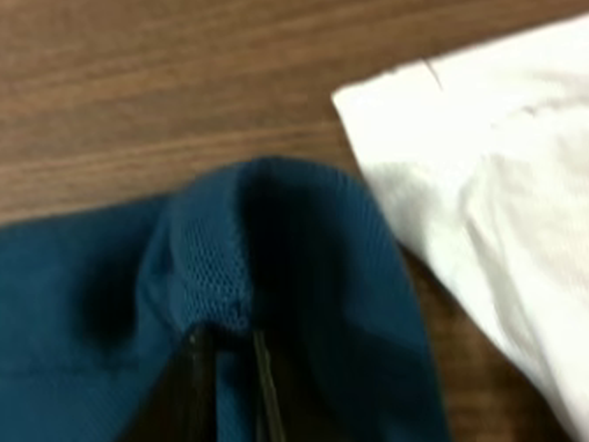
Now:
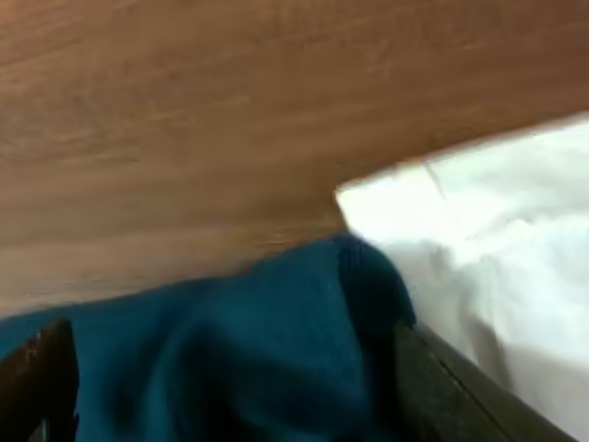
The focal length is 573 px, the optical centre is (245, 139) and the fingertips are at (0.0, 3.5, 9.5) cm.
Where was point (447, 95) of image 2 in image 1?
out of view
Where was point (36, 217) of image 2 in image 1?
[26, 132]
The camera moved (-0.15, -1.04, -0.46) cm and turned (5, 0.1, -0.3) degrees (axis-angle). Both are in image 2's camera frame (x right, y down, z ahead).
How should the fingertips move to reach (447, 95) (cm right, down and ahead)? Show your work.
In image 1: out of view, so can't triangulate
Depth ≈ 12.9 cm
Right of the camera = (x - centre x) × depth / focal length = (447 - 245) × 12.9 / 573 = 4.5 cm
Down from the camera = (y - centre y) × depth / focal length = (95 - 139) × 12.9 / 573 = -1.0 cm
From the fingertips = (right, down, depth) - fingertips = (4.5, -1.0, 12.9) - (0.0, 3.5, 9.5) = (4.5, -4.5, 3.4) cm
Would closing now pinch that exact spot? no
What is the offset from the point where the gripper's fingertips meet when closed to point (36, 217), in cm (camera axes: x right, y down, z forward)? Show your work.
In image 1: (26, 132)
Lens distortion: small
With the camera's turn undone = (26, 132) rotated by (-5, -0.1, 0.3) degrees = (24, 181)
Parallax in y = 181 - 217 = -36 px
Pixels from centre = 181 - 139 = 42 px
Depth = (focal length × move down - pixels from centre × move ahead) / parallax = (573 × (-1.04) - 42 × (-0.46)) / (-36) = (-595.92 - (-19.32)) / (-36) = -576.6 / (-36) = 16.0 cm
Right of the camera = (x - centre x) × depth / focal length = (36 - 245) × 16.0 / 573 = -5.8 cm
Down from the camera = (y - centre y) × depth / focal length = (217 - 139) × 16.0 / 573 = 2.2 cm
From the fingertips = (right, down, depth) - fingertips = (-5.8, 2.2, 16.0) - (0.0, 3.5, 9.5) = (-5.8, -1.3, 6.5) cm
Would closing now pinch that exact spot? no
